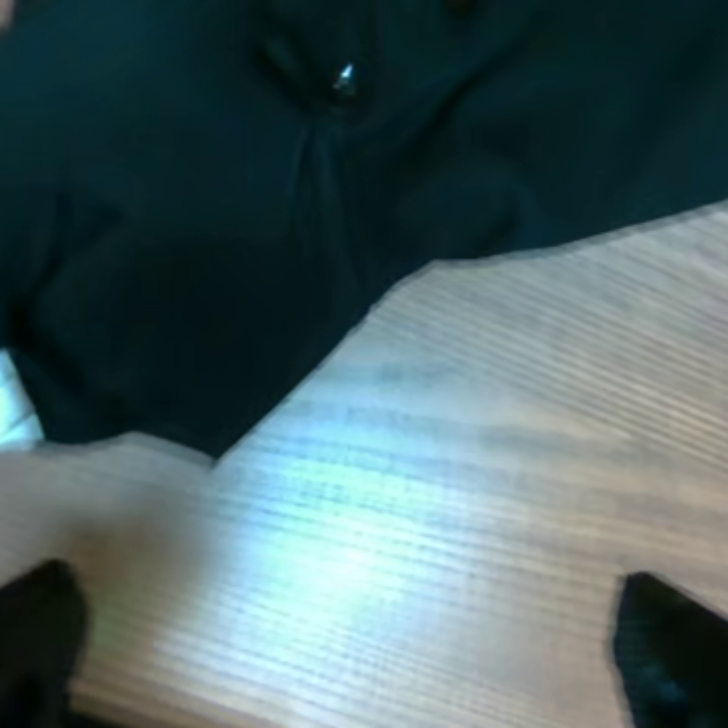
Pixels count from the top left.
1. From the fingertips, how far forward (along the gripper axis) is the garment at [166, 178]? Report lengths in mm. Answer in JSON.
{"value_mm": 126}
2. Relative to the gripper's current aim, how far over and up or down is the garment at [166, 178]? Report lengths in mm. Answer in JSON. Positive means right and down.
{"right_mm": -53, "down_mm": -37}
